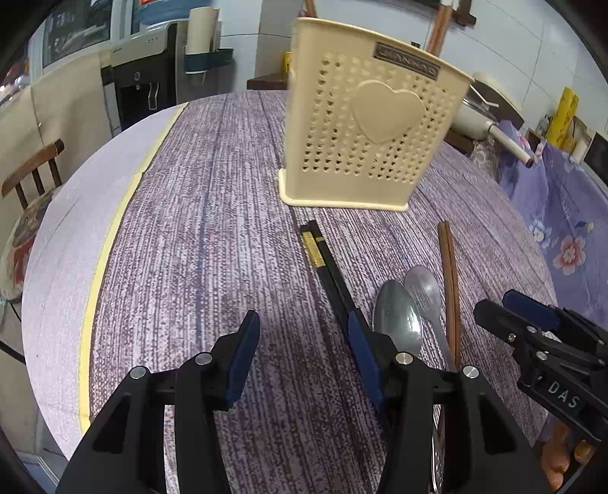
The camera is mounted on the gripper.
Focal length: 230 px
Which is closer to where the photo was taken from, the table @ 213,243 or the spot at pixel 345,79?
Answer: the spot at pixel 345,79
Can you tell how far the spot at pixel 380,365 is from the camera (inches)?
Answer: 2.9 in
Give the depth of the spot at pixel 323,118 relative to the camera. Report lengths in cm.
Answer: 13.8 cm
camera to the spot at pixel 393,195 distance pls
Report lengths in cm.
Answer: 20.3 cm
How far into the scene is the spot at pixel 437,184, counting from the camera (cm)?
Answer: 27.6 cm
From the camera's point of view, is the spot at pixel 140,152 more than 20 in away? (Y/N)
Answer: N
